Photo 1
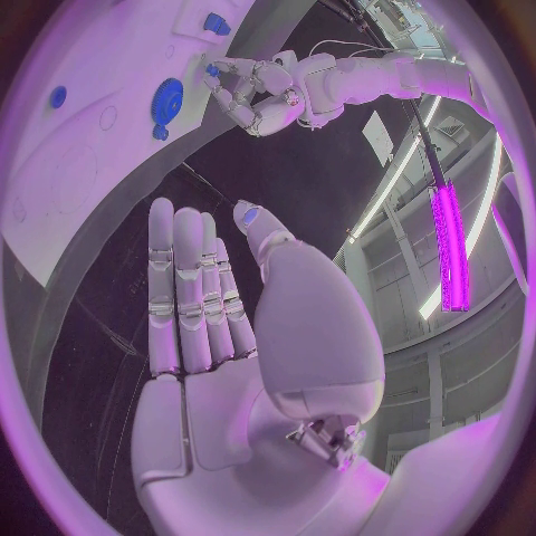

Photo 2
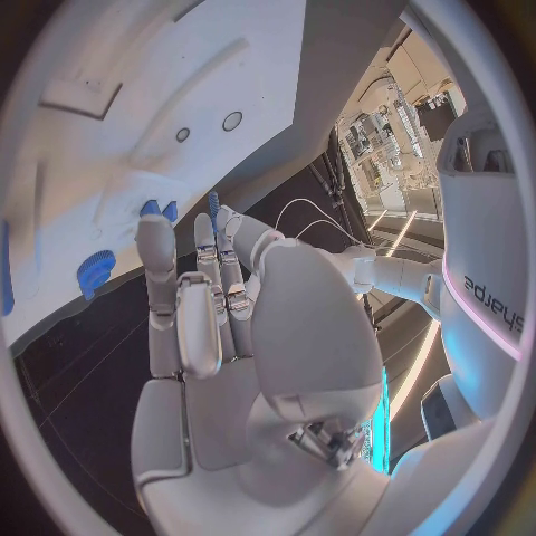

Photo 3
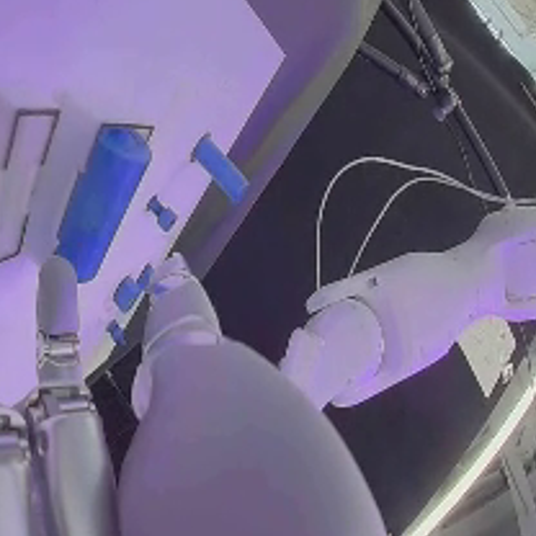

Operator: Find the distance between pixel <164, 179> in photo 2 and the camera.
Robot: 0.127m
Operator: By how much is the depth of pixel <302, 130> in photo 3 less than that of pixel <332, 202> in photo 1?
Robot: 0.232m
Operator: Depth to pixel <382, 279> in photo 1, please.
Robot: 2.302m
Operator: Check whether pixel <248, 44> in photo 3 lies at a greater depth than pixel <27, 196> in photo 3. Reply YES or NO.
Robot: YES
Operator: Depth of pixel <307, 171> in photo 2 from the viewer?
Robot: 0.605m
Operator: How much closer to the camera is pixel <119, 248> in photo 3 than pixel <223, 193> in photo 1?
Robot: 0.670m
